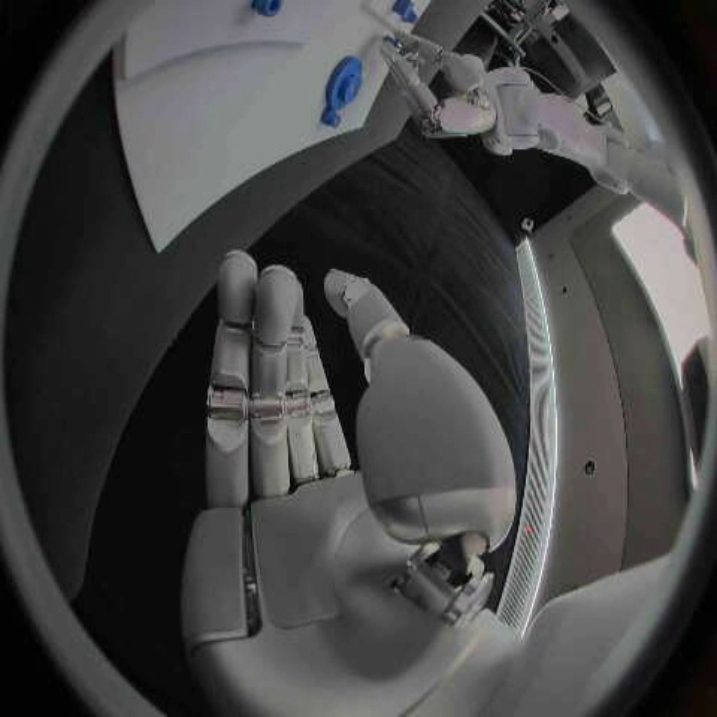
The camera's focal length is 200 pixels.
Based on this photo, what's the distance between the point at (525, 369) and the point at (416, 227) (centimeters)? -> 135 cm
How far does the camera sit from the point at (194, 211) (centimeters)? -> 12 cm
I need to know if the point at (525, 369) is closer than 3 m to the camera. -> yes
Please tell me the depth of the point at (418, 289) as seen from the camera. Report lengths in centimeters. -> 95 cm
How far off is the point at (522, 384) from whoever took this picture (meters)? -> 1.28 m
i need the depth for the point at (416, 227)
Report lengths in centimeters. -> 108 cm
